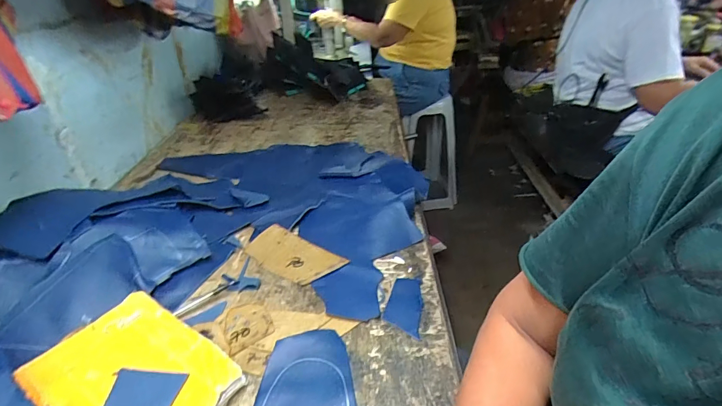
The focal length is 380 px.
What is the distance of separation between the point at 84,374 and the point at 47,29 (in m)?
0.593

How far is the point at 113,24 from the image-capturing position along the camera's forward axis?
2.523 ft

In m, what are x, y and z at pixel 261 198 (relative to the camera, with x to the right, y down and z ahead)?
(-0.181, -0.009, 0.696)

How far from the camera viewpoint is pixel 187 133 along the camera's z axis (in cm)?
101.8

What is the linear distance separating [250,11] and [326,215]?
3.409 ft

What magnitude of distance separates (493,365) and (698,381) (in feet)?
0.585

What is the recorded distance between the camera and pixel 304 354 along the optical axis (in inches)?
17.14

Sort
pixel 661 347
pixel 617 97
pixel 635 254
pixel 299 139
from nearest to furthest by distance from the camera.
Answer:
pixel 661 347
pixel 635 254
pixel 299 139
pixel 617 97

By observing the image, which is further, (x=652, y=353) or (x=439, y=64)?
(x=439, y=64)

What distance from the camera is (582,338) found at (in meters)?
0.231

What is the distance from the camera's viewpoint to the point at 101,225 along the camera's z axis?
1.786ft

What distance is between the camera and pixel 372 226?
0.622 m

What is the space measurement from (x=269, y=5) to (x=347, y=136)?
32.23 inches

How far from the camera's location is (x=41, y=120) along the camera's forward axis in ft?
2.076

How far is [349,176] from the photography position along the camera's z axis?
29.77 inches

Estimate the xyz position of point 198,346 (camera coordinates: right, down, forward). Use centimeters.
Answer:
(-17.7, 15.6, 41.8)

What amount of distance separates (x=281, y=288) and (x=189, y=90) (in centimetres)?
75.7

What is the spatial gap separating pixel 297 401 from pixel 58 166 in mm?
600

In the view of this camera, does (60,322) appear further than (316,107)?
No

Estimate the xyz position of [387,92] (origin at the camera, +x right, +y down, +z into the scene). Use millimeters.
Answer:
(89, -368, 1281)

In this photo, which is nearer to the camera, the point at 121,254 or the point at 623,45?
the point at 121,254

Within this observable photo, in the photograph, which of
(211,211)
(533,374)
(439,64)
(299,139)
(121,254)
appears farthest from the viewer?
(439,64)

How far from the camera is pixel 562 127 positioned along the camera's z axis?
1317mm
